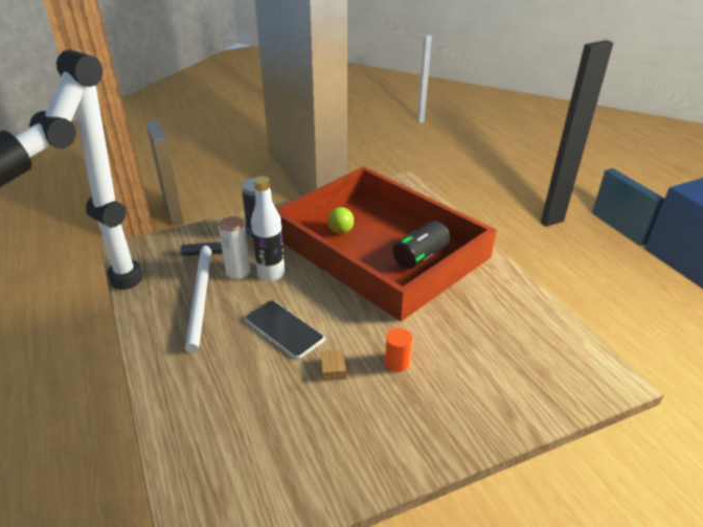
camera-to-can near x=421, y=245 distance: 1.2 m
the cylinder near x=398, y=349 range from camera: 1.0 m
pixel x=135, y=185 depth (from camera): 2.8 m
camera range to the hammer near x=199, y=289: 1.2 m
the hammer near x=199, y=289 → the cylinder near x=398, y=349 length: 0.4 m
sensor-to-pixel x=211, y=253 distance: 1.3 m
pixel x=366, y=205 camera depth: 1.5 m
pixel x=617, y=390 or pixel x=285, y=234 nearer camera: pixel x=617, y=390
